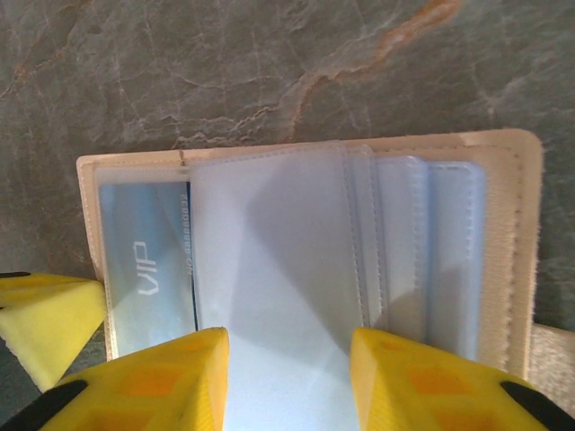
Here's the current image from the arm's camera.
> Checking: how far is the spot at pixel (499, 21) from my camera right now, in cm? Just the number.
7.5
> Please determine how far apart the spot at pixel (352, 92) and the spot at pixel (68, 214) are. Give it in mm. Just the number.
150
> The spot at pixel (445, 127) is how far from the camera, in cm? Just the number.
8.3
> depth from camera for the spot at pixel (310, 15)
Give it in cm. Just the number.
9.7
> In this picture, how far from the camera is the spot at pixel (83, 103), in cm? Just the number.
15.5
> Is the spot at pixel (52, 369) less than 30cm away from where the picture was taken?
Yep.
